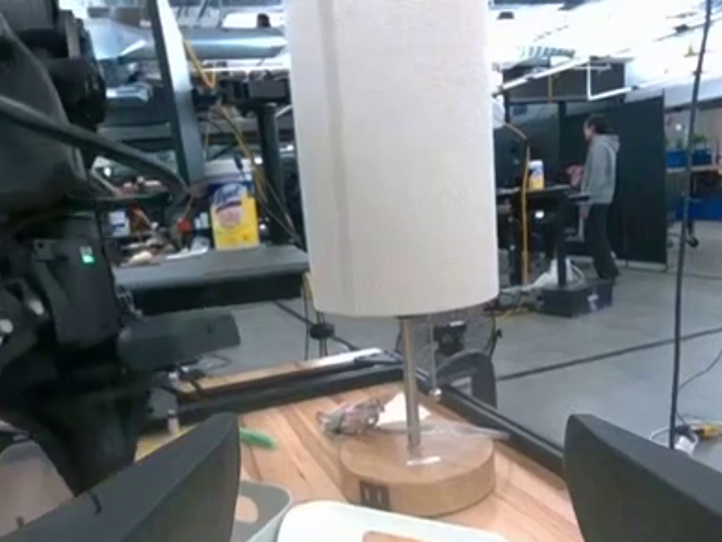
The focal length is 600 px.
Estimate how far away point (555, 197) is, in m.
4.958
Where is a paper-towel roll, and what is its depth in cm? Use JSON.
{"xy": [388, 73], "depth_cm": 39.0}
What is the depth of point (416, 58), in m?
0.390
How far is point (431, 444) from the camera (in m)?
0.544
